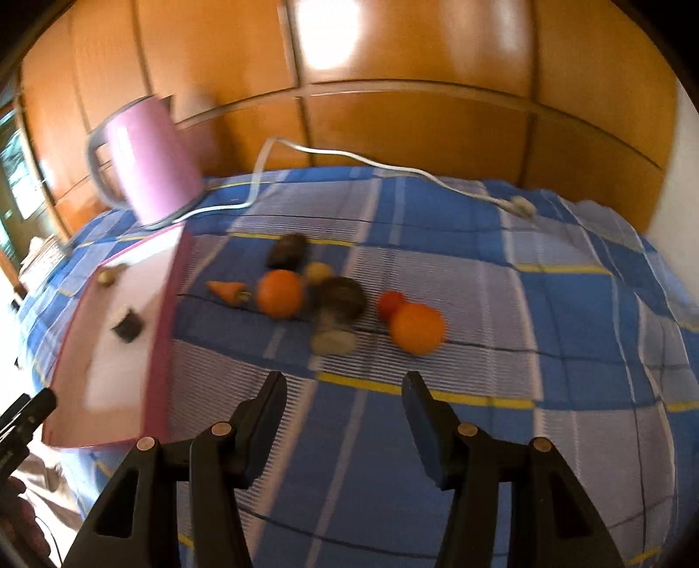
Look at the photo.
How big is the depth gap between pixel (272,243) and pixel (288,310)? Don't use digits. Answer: nine centimetres
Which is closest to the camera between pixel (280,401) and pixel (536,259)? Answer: pixel (280,401)
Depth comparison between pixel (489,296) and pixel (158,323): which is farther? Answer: pixel (489,296)
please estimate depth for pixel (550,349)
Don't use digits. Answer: eighteen centimetres
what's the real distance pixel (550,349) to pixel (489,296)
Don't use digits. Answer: eight centimetres
